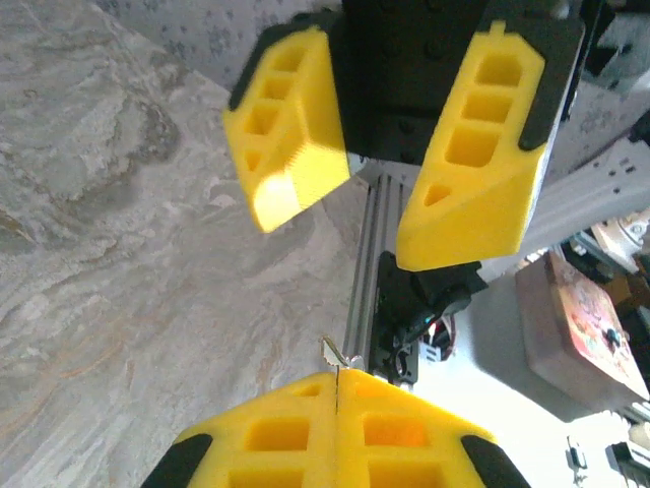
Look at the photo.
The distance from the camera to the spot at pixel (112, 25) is 578 millimeters.
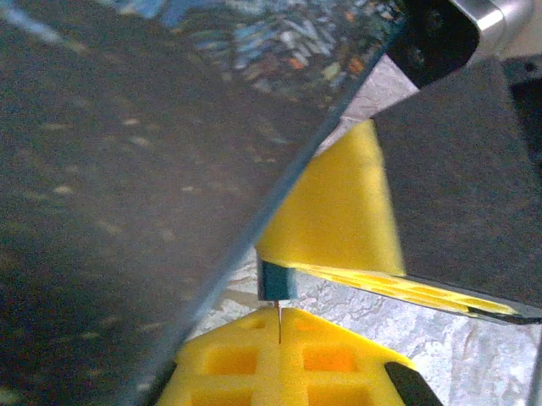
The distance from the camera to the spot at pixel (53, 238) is 35 millimeters.
